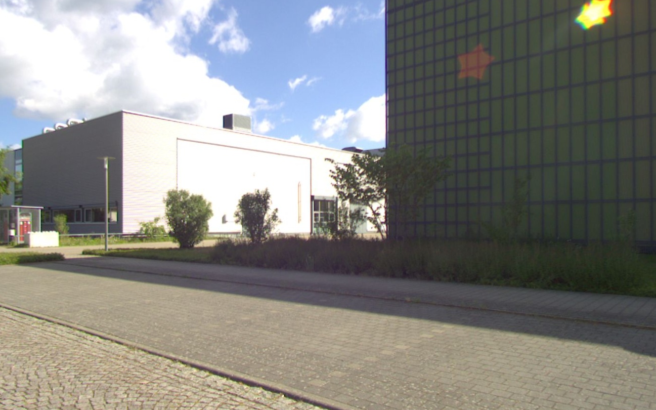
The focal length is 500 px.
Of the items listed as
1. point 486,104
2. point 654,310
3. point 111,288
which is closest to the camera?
point 654,310

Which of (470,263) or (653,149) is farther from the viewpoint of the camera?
(653,149)

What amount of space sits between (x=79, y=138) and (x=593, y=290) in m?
35.6

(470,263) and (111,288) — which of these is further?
(470,263)

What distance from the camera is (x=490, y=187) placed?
60.2 feet

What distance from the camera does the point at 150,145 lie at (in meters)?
34.3

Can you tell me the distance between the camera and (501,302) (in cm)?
820

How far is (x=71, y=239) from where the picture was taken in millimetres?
29251

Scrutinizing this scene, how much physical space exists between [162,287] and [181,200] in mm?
12739

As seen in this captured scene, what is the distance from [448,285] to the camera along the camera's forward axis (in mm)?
10247

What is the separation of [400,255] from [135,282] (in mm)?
6265

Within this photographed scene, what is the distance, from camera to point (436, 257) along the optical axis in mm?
11989

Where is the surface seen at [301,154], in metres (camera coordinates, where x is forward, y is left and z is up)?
(48.06, 2.58, 4.61)

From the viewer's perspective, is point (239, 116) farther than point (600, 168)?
Yes

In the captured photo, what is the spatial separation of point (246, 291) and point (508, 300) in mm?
4535

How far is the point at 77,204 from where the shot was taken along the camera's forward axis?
3621 centimetres

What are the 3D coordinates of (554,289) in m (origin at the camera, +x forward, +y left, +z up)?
(9.79, -4.04, -1.50)

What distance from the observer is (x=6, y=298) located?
8.63m

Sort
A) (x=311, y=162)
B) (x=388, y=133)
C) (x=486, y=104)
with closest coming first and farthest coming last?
(x=486, y=104)
(x=388, y=133)
(x=311, y=162)

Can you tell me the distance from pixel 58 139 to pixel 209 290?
1372 inches

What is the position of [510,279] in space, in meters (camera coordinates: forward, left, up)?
(10.93, -3.67, -1.48)

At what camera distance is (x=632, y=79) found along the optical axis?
52.9ft

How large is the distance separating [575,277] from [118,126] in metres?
30.2
